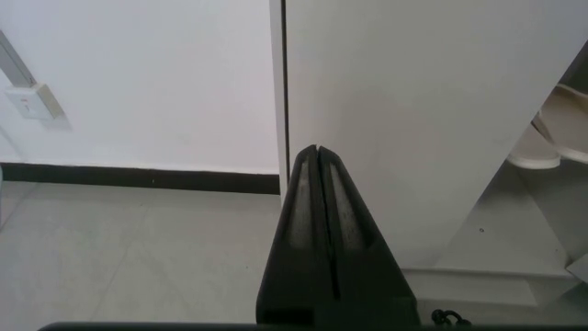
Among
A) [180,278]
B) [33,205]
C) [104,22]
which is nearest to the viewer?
[104,22]

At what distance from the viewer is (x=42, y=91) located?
63.3cm

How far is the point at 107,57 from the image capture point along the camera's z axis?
22.88 inches

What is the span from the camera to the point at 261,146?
711 mm

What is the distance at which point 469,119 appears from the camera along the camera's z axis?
303mm

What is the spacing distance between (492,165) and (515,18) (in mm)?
167

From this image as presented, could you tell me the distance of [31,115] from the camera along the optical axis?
26.20 inches

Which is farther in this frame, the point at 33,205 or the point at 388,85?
the point at 33,205

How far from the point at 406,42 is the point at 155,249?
685 millimetres

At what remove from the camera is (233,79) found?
23.41 inches

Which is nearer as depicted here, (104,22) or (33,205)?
(104,22)

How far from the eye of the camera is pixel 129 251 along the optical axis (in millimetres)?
708

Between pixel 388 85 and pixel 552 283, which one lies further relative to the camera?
pixel 552 283

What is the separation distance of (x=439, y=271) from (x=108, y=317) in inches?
26.68

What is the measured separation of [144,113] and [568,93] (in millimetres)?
770

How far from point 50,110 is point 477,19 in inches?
31.55

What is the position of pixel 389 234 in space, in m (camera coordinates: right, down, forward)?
(0.145, 0.098, 0.452)

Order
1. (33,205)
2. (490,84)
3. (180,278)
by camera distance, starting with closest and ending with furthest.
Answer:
(490,84)
(180,278)
(33,205)

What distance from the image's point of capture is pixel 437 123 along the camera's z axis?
308 millimetres

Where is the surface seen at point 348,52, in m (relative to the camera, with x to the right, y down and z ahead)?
(0.048, -0.101, 0.259)

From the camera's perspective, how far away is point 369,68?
268 mm

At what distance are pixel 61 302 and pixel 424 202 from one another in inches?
29.08

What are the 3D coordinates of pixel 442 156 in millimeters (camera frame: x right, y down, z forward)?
(169, -15, 339)
